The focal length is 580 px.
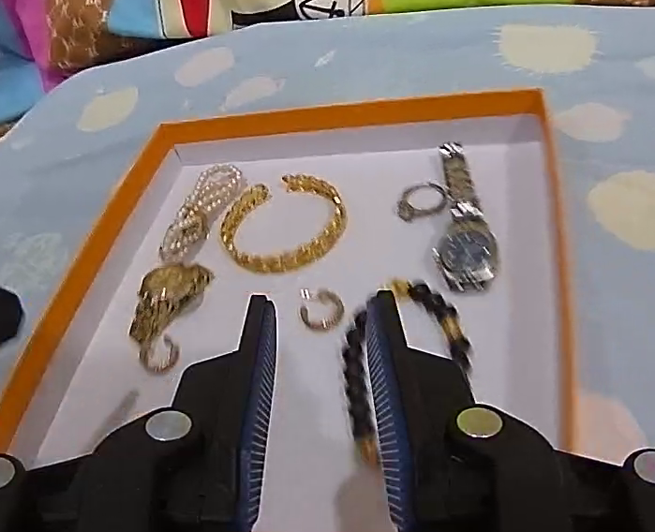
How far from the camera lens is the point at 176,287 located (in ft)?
0.824

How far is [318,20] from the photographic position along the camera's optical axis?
43.6 cm

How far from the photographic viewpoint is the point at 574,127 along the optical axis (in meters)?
0.268

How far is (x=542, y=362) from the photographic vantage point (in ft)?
0.642

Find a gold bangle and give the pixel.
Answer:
[285, 231]

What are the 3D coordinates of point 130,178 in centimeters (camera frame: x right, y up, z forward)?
(-10.3, 4.4, 28.9)

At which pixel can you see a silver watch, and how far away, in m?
[468,245], 0.226 m

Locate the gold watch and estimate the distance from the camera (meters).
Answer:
(168, 292), 0.248 meters

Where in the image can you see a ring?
[418, 203]

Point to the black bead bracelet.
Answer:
(354, 380)

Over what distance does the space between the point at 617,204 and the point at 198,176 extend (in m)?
0.219

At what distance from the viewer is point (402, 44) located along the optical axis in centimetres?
35.9

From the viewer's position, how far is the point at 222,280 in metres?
0.264

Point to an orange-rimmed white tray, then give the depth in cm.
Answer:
(561, 255), 20.2 cm

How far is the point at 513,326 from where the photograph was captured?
0.209 meters

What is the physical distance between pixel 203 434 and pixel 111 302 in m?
0.207

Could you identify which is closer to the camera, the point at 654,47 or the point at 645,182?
the point at 645,182

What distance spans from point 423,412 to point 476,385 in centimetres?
11.9

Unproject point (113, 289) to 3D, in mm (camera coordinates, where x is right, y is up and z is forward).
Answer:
(-104, -14, 273)

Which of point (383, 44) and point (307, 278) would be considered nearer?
point (307, 278)

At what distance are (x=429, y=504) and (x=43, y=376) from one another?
0.683ft

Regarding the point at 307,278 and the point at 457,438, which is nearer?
the point at 457,438

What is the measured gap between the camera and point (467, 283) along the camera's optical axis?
0.223 m
